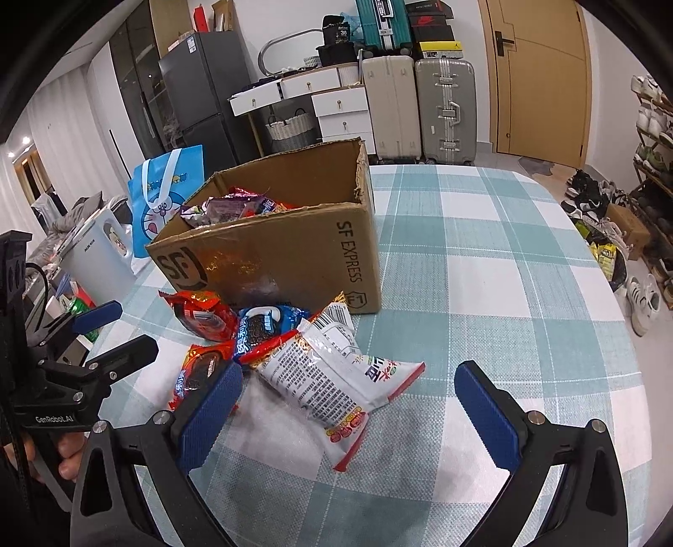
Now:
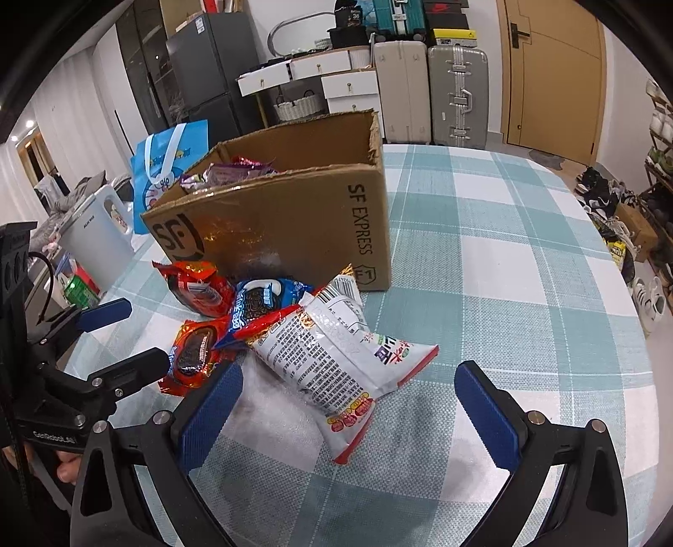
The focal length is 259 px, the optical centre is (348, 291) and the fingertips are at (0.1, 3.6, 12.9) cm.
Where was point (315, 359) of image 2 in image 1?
[313, 380]
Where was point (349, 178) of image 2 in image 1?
[337, 216]
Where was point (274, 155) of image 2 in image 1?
[269, 184]
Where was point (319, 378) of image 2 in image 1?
[317, 396]
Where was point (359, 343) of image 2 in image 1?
[351, 364]
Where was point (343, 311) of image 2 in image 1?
[336, 336]
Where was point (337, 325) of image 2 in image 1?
[331, 349]
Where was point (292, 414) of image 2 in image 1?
[295, 428]
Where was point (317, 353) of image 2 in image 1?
[315, 374]
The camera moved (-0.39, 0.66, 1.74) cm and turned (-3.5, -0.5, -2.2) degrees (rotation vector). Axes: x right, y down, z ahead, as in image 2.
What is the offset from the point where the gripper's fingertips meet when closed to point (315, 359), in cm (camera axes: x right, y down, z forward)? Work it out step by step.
Match in image 1: (313, 380)
Lens distortion: small
Without the rotation = (313, 380) rotated by (3.5, 0.5, 2.2) degrees = (313, 361)
Disparity in x = 313 − 315 = -2 px, too small to triangulate
Depth ≈ 12.4 cm
Right of the camera = (x − centre x) × depth / focal length = (315 − 348) × 12.4 / 259 = -1.6 cm
Down from the camera = (y − centre y) × depth / focal length = (359 − 291) × 12.4 / 259 = 3.3 cm
From the fingertips = (right, down, depth) − fingertips = (-1.6, 3.3, 12.4) − (0.1, 3.6, 12.9) = (-1.7, -0.3, -0.5) cm
Between the fingers? yes
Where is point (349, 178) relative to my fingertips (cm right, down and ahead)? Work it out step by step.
Match in image 1: (337, 216)
Lens distortion: too large to triangulate
Depth ≈ 13.0 cm
Right of the camera ≈ 0.0 cm
Down from the camera ≈ -6.1 cm
From the fingertips = (right, down, depth) − fingertips = (0.0, -6.1, 13.0) − (0.1, 3.6, 12.9) = (-0.1, -9.7, 0.1) cm
Between the fingers? no
